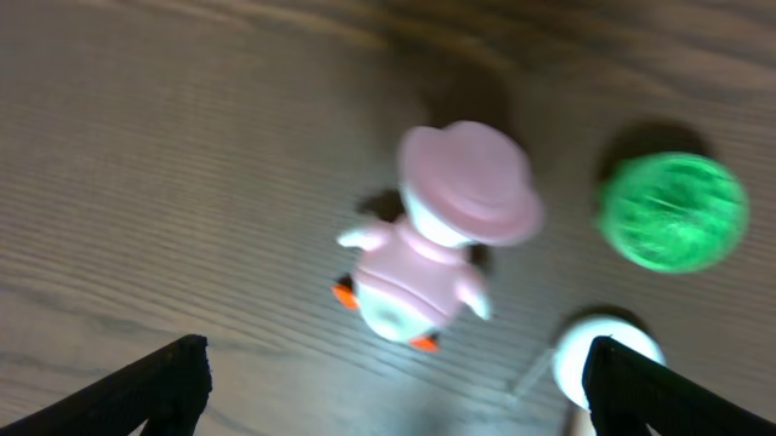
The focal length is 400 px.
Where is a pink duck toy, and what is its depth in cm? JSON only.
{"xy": [473, 204], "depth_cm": 15.2}
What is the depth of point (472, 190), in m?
0.152
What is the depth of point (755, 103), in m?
0.177
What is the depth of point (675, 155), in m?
0.164
